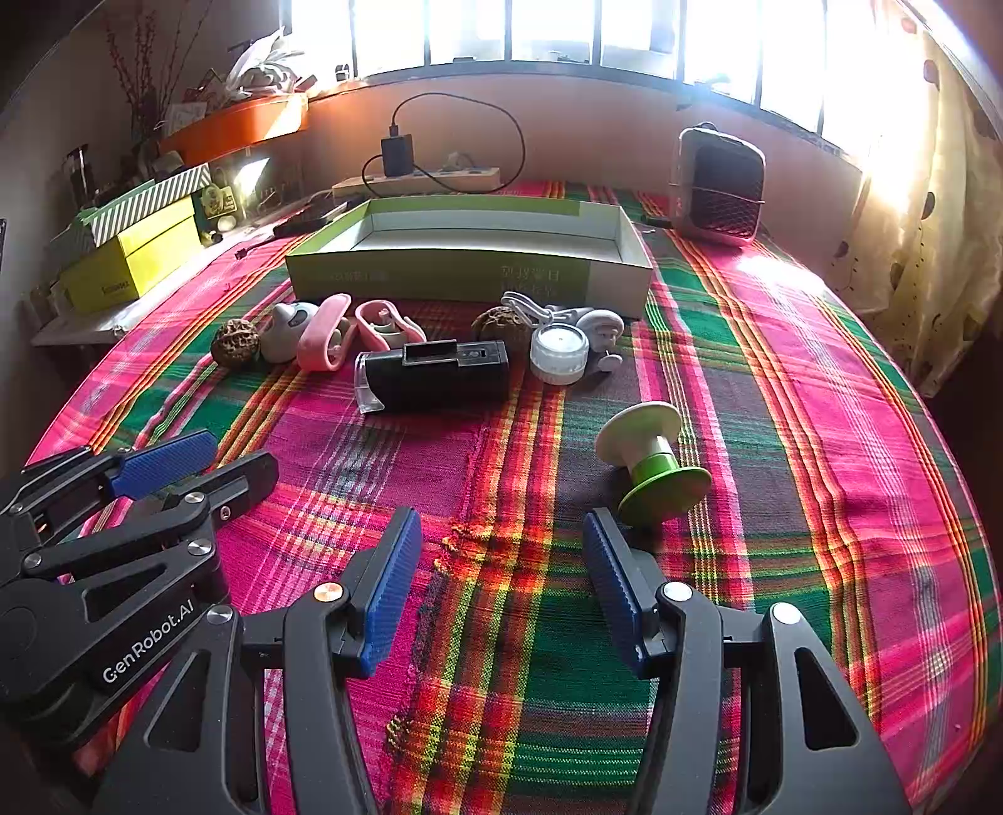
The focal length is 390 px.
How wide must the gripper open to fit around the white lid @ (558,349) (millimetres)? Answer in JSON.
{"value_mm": 26}

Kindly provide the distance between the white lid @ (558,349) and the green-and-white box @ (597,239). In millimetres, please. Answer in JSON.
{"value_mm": 208}

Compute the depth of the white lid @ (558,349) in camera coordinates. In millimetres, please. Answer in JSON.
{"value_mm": 171}

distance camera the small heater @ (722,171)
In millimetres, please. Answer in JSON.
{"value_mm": 294}

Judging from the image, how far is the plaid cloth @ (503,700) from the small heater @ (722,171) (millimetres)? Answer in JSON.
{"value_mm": 464}

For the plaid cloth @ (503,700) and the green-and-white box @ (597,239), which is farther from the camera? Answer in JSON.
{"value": "green-and-white box"}

